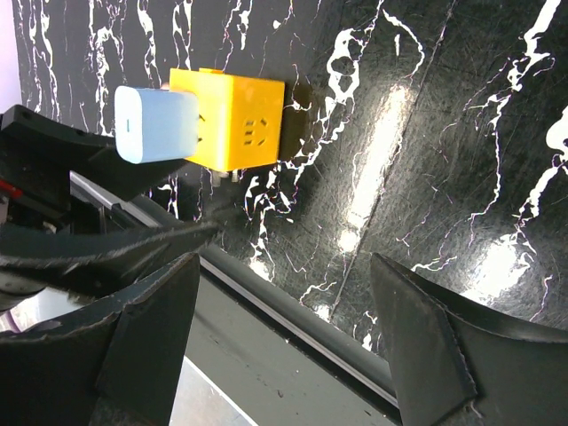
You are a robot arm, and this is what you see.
What is the depth value of the spot at (68, 69) (m)? Return JSON. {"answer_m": 0.430}
What depth would a depth sensor at the camera report for the spot at (311, 59) (m)? Return JSON. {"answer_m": 0.232}
What's the camera depth reading for the spot at (248, 219) (m)? Return JSON. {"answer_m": 0.301}
how far the spot at (68, 69) from the spot at (493, 227)
Use m. Return JSON. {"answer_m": 0.494}
Between the spot at (238, 226) and the spot at (43, 323), which is at greater depth? Return JSON. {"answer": "spot at (238, 226)"}
Find out if the spot at (493, 227) is farther than 0.3 m from the camera
Return JSON. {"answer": false}
What depth would a depth sensor at the camera report for the spot at (521, 286) (m)? Return JSON. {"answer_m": 0.188}
